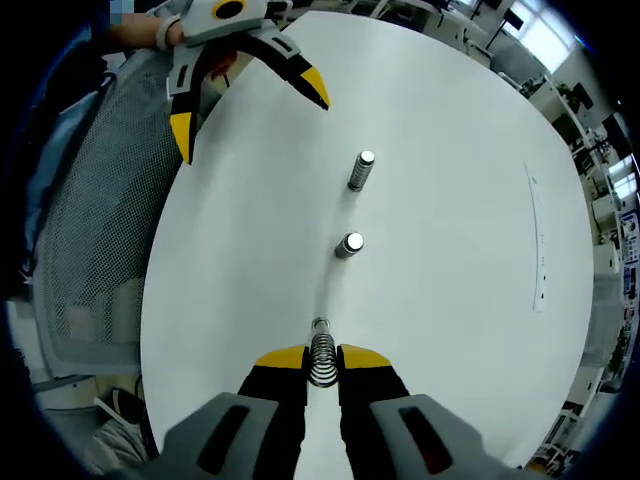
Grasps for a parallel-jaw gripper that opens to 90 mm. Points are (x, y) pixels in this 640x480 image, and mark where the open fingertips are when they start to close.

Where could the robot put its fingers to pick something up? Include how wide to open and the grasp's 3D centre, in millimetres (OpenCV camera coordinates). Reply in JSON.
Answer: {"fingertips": [[342, 166], [377, 181]], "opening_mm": 37, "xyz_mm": [34, -72, 194]}

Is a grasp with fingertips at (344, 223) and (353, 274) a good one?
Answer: Yes

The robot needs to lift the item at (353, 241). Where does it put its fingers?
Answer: [[326, 247], [366, 249]]

